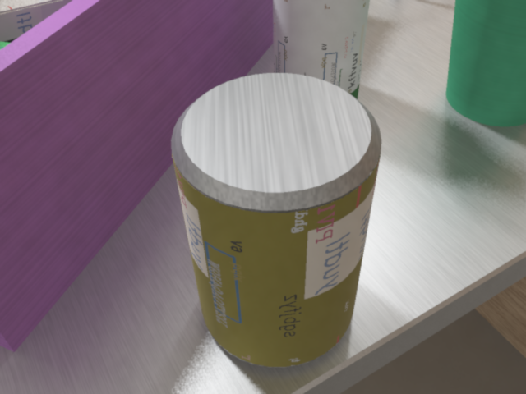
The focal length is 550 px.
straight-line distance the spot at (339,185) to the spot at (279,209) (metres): 0.021
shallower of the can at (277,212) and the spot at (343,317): can at (277,212)
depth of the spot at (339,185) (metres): 0.172
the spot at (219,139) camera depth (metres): 0.186
